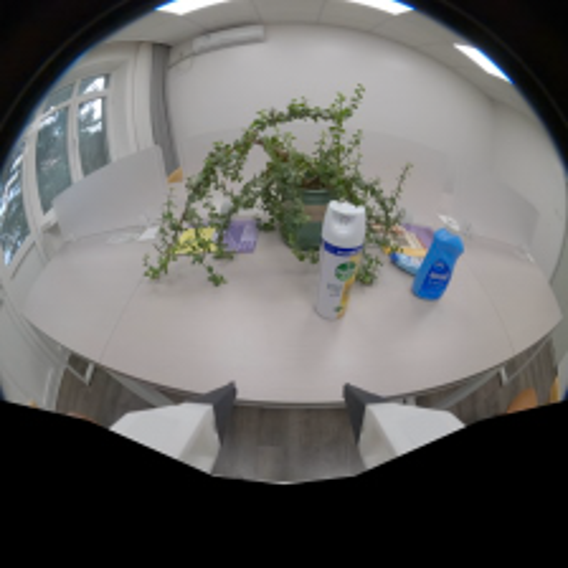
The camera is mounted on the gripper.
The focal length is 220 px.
If the Dettol spray at x=338, y=259 and the blue bottle at x=437, y=267 traded places, would the Dettol spray at x=338, y=259 end up to the right or left of the blue bottle at x=437, y=267?
right
If this camera image were flipped horizontally once, which side of the Dettol spray at x=338, y=259 would the blue bottle at x=437, y=267 be on: left or right?
left
